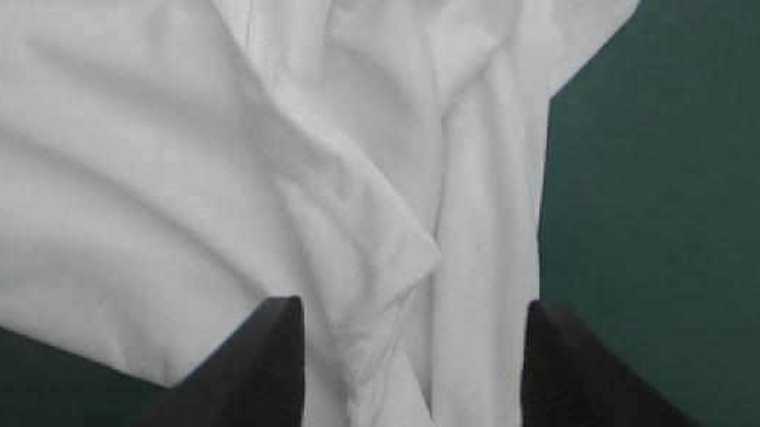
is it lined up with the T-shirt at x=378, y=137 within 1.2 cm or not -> No
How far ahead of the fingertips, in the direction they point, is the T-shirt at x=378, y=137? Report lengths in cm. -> Approximately 19.1 cm
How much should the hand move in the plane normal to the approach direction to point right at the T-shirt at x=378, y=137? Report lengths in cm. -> 1.3 cm left / 2.6 cm down
